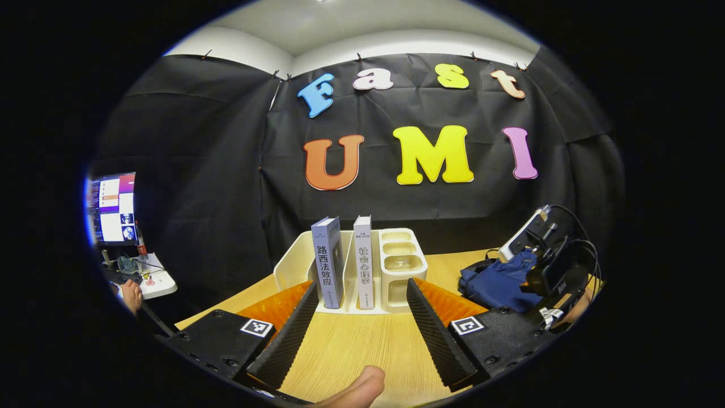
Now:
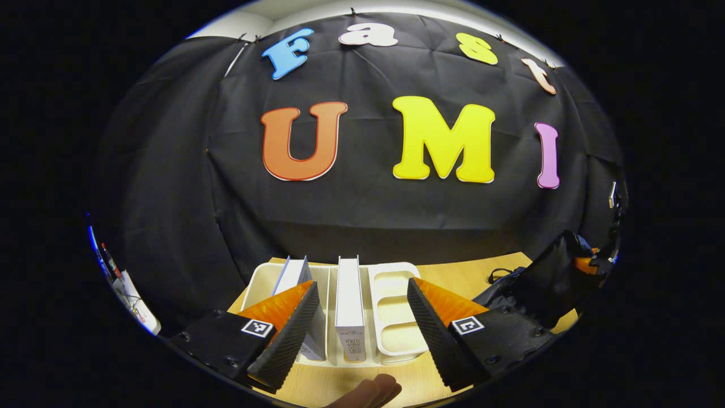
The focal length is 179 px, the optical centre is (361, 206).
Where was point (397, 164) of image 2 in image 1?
[399, 174]
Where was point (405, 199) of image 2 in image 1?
[407, 198]
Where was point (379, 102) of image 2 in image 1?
[384, 133]
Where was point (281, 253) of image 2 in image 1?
hidden
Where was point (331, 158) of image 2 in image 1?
[354, 174]
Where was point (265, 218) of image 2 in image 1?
[304, 218]
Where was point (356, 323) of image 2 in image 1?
[363, 225]
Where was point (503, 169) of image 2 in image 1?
[481, 169]
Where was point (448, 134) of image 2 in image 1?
[433, 150]
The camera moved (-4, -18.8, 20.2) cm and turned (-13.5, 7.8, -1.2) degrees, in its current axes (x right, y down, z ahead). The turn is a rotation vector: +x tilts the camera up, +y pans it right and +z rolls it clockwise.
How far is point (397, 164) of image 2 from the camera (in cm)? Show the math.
Same point in image 1: (399, 174)
Lens distortion: small
Without the rotation = (399, 174) rotated by (13.5, -7.8, 1.2) degrees = (377, 129)
Shift in y = 129 - 164 = -35 px
Pixels from centre = 129 - 206 = -77 px
Depth = (focal length * move down - pixels from centre * move ahead) / shift = (179 * (-18.8) - (-77) * 20.2) / (-35) = (-3365.2 - (-1555.4)) / (-35) = -1809.8 / (-35) = 51.7 cm
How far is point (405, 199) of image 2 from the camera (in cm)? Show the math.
Same point in image 1: (407, 198)
Lens distortion: small
Without the rotation = (407, 198) rotated by (13.5, -7.8, 1.2) degrees = (384, 156)
Shift in y = 156 - 199 = -43 px
Pixels from centre = 156 - 206 = -50 px
Depth = (focal length * move down - pixels from centre * move ahead) / shift = (179 * (-18.8) - (-50) * 20.2) / (-43) = (-3365.2 - (-1010)) / (-43) = -2355.2 / (-43) = 54.8 cm
